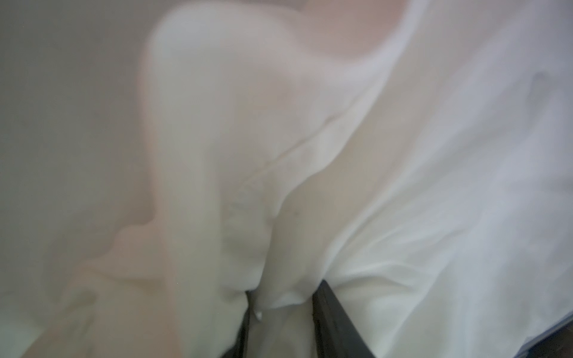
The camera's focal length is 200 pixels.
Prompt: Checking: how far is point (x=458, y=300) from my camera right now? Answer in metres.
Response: 0.115 m

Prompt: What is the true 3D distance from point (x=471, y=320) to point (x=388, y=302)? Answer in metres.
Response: 0.065 m

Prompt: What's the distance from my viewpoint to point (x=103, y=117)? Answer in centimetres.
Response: 6.4 cm

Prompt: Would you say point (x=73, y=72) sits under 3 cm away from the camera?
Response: no

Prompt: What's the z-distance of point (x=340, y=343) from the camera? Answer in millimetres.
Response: 60 mm

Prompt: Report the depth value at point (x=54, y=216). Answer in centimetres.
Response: 6.7 cm

